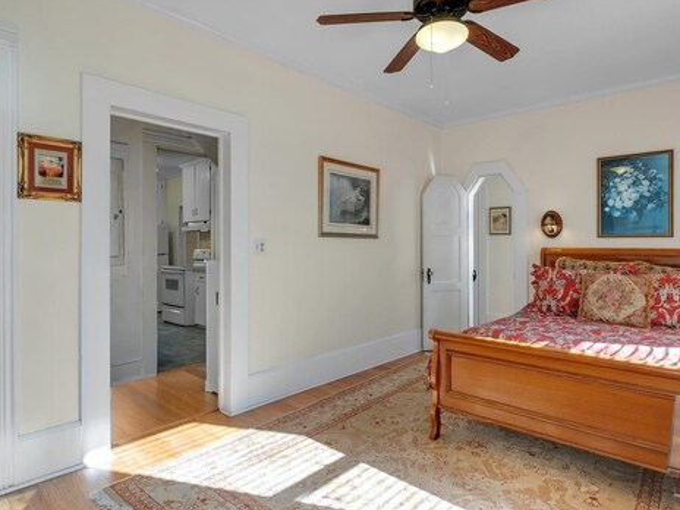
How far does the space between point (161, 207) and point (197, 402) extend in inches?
218

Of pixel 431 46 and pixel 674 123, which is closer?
pixel 431 46

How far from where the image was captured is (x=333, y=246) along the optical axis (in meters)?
3.94

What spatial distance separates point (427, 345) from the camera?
4.98 metres

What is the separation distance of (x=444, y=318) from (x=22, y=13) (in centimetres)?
444

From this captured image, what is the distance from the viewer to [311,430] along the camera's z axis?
284 cm

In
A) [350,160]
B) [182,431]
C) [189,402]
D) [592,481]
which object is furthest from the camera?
[350,160]

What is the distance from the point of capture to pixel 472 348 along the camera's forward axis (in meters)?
2.56

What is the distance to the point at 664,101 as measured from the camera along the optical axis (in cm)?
372

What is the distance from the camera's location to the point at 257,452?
8.36 ft

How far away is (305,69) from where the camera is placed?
3.60 m

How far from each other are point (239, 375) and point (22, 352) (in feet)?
4.42

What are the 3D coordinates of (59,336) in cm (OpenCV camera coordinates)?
(-154, 45, 235)

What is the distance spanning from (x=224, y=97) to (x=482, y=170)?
3.07 meters

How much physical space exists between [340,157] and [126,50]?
1.93 m

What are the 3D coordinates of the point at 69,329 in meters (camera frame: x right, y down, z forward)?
(-1.51, 0.42, 2.39)

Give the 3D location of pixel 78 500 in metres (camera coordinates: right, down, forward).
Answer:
(-1.29, 1.21, 2.09)

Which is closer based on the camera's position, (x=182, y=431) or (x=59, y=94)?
(x=59, y=94)

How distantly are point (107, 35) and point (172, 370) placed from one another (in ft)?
10.2

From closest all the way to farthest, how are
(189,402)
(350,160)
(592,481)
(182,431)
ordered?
(592,481) < (182,431) < (189,402) < (350,160)

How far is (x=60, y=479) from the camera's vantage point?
227 cm

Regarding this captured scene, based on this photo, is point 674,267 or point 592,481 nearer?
point 592,481

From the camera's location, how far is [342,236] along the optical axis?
158 inches
